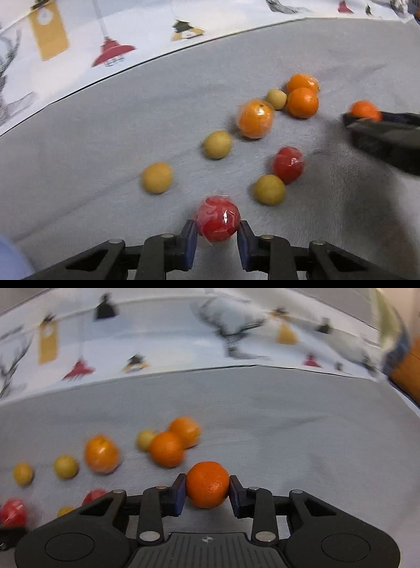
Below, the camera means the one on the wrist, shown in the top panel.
### I'd like to know the width of the wrapped red fruit seen at <218, 218>.
29 millimetres

### Compute the depth of the grey cloth seen at <97, 121> in camera coordinates.
267 millimetres

